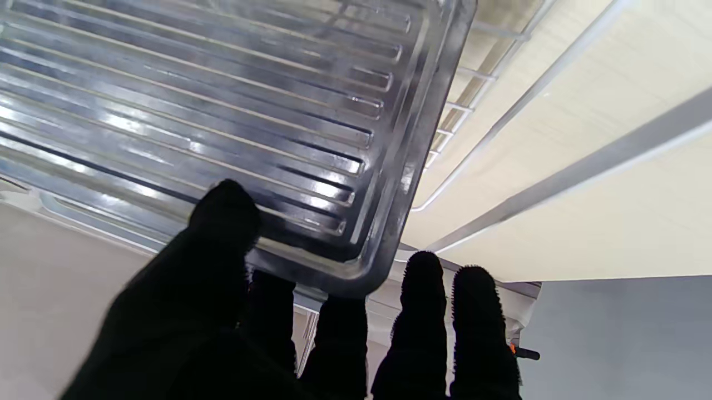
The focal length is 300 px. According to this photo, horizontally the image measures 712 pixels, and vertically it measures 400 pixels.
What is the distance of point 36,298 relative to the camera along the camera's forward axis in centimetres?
40.2

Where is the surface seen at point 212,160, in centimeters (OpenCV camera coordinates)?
(-5.1, -1.8, 12.1)

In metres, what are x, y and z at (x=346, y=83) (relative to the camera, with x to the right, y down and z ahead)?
(0.002, -0.048, 0.120)

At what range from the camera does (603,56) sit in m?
0.157

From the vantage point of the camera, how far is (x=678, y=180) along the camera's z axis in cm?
21.8

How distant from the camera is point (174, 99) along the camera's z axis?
0.122 meters

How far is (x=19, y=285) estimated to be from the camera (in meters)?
0.401

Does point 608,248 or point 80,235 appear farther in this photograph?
point 80,235

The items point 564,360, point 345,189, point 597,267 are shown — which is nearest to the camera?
point 345,189

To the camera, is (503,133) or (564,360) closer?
(503,133)

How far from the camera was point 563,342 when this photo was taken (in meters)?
0.618

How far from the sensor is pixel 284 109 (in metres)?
0.121

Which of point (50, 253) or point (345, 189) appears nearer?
point (345, 189)

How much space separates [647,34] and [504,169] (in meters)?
0.143

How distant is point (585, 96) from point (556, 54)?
38mm

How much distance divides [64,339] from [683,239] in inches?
28.14

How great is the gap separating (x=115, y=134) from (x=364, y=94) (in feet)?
0.333

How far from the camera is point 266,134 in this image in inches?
4.75

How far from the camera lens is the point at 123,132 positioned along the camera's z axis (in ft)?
0.402

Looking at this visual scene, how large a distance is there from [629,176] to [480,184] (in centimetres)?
11.3

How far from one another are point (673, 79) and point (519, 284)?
50.4 cm

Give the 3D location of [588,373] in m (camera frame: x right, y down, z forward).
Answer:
(0.478, 0.322, 0.578)

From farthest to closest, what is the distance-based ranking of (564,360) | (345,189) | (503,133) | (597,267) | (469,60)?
(564,360) → (597,267) → (503,133) → (469,60) → (345,189)
